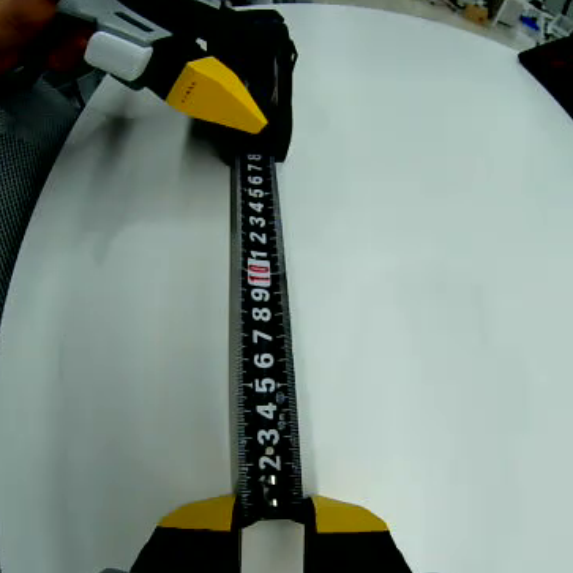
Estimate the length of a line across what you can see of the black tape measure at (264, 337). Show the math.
Physical size ≈ 2.0 cm
Opposite edges: (235, 339), (289, 336)
Size in the image = √((289 − 235)² + (339 − 336)²) = 54 px
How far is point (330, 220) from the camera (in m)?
0.17
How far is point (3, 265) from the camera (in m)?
0.18
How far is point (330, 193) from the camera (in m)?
0.17
